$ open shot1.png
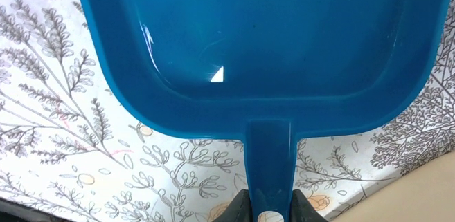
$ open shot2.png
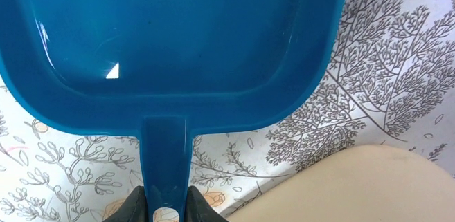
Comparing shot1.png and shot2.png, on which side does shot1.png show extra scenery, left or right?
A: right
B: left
B
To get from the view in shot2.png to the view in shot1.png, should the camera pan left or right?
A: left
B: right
A
